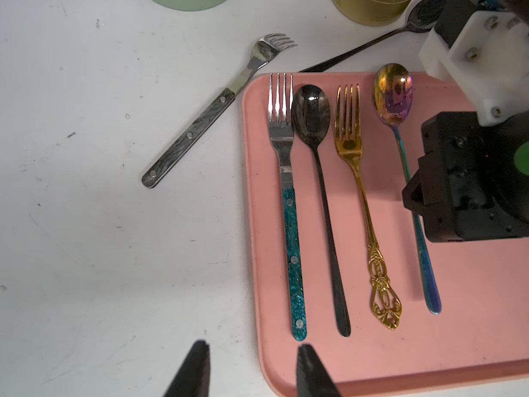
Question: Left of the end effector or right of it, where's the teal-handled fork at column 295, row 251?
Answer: It's right for the teal-handled fork at column 295, row 251.

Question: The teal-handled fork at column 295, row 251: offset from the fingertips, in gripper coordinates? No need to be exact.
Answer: Move the gripper 33 mm to the right, 65 mm down and 133 mm forward.

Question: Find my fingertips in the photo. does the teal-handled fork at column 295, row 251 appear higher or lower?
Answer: The teal-handled fork at column 295, row 251 is higher in the photo.

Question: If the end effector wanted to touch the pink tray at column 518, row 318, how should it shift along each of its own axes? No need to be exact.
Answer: Measured from the fingertips in the gripper frame, the pink tray at column 518, row 318 lies 228 mm to the right, 118 mm down and 115 mm forward.

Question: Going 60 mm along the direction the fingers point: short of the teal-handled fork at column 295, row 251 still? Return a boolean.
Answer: True

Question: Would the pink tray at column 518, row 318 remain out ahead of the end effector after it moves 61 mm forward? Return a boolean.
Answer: True

